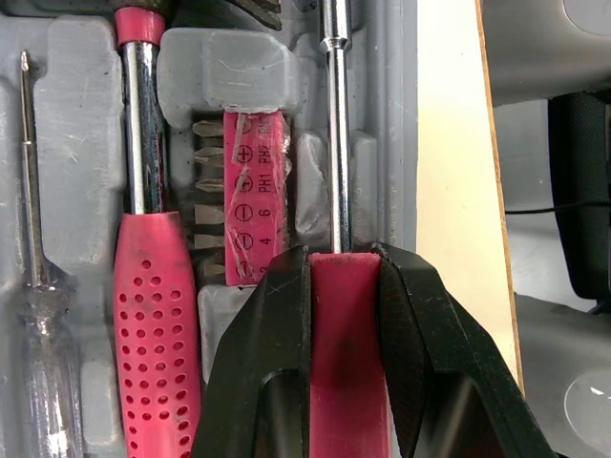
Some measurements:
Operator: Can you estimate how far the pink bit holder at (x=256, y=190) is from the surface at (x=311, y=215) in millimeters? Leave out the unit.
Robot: 17
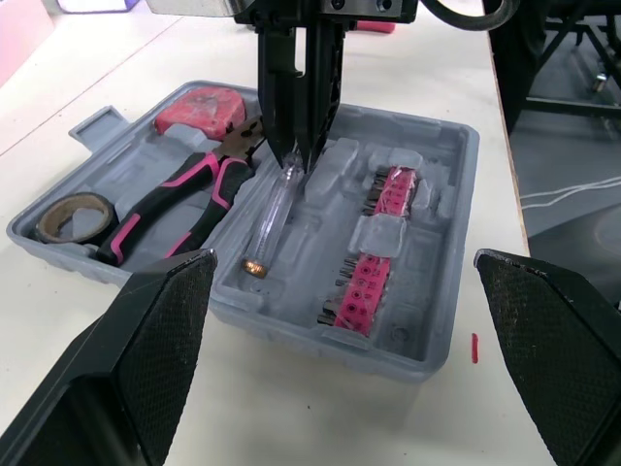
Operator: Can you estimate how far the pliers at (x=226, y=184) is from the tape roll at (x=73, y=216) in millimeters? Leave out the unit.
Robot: 93
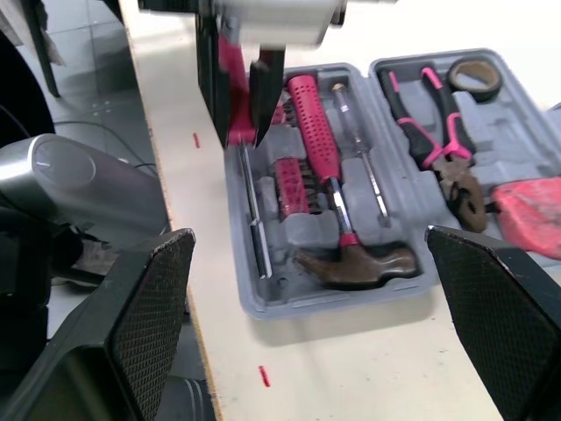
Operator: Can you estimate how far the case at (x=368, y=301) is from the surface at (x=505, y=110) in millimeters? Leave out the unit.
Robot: 201
